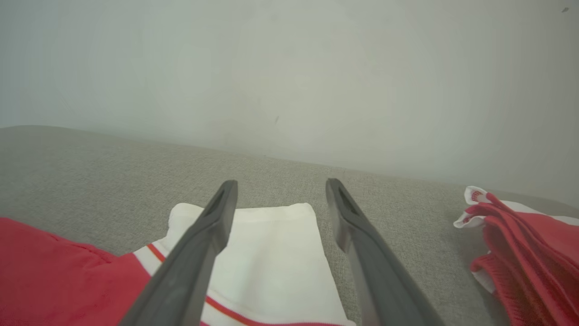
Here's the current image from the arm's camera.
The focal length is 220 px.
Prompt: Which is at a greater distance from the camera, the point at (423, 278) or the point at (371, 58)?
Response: That's the point at (371, 58).

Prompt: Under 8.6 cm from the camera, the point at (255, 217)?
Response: No

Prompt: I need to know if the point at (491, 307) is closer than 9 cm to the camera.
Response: No

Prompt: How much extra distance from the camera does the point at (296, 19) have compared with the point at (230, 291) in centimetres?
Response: The point at (296, 19) is farther by 18.9 cm.

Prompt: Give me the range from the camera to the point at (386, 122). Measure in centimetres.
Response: 39.5 cm.

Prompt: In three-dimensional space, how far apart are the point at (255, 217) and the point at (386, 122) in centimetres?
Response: They're about 30.7 cm apart.

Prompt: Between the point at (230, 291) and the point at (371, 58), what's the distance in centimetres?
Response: ~37.5 cm

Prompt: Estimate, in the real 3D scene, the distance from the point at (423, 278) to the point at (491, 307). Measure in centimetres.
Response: I'd say 4.6 cm.

